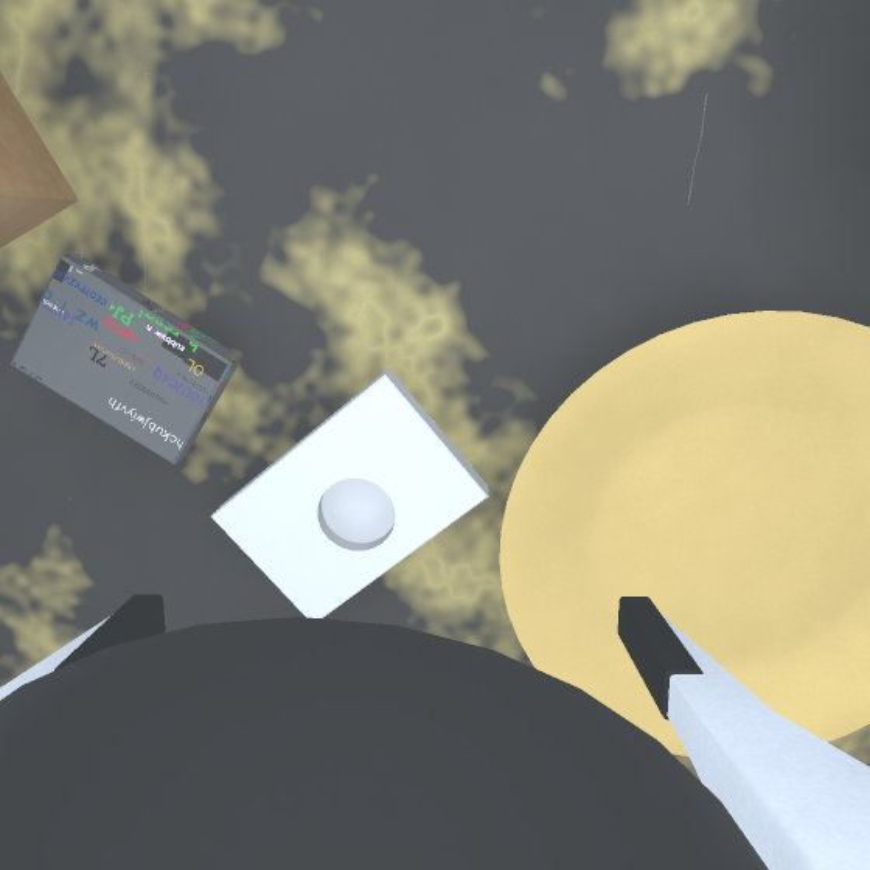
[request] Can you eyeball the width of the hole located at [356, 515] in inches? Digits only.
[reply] 0.9
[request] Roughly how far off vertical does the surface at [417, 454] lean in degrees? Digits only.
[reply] 90
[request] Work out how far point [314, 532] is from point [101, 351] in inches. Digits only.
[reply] 3.0
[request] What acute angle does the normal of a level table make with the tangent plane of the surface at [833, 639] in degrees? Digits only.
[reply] 70
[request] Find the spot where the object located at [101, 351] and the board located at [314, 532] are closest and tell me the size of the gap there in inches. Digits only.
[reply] 0.7
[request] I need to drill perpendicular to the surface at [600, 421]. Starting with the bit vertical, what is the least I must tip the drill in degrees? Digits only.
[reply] 21
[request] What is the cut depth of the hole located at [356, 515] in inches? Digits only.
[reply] 0.2
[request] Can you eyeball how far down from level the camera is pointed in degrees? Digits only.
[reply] 73
